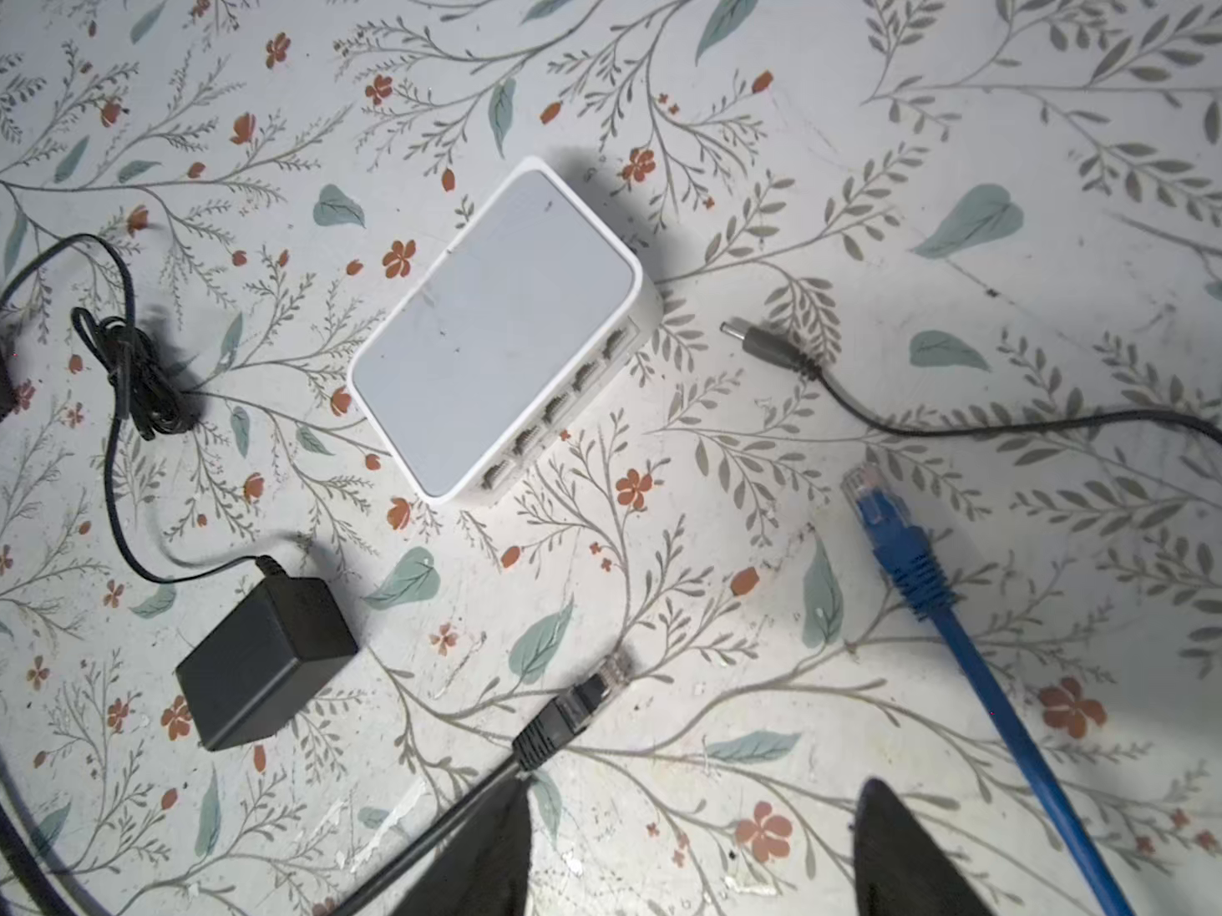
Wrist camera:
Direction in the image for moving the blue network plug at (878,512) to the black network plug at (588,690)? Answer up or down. Down.
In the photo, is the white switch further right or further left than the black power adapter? Right.
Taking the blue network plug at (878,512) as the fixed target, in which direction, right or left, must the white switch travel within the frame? Right.
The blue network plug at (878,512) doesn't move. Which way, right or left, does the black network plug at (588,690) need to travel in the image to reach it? Right.
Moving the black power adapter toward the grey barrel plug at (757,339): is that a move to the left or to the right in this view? Right.
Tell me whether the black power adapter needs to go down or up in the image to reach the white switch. Up.
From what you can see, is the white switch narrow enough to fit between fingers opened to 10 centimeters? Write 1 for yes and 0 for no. 1
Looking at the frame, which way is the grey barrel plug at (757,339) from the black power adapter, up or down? Up.
